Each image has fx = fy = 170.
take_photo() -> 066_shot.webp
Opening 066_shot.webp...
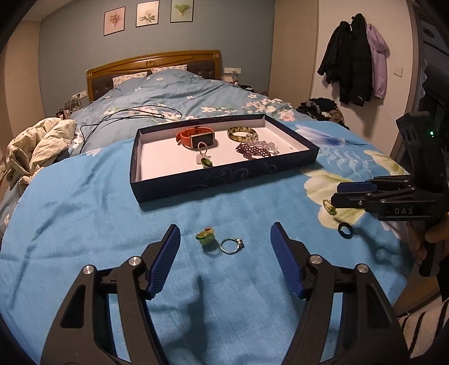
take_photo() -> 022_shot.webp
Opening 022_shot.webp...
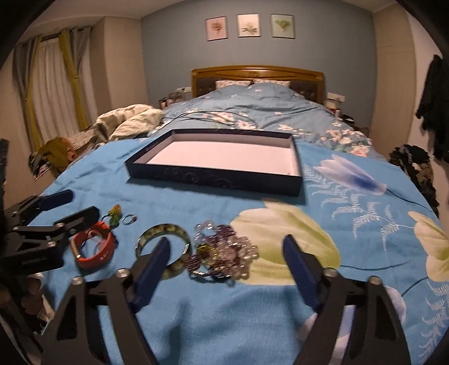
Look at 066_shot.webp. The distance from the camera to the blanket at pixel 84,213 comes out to seventeen centimetres.
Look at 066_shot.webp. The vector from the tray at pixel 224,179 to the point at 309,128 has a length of thirty-five centimetres.
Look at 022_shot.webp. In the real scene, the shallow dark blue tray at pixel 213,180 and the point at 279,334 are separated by twenty-one centimetres, point to point.
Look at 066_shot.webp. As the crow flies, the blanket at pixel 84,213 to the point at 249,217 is twenty-one centimetres.
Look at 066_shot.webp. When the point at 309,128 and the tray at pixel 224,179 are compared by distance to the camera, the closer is the tray at pixel 224,179.
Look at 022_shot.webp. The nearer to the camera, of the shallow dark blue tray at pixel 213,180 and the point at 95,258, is the point at 95,258.
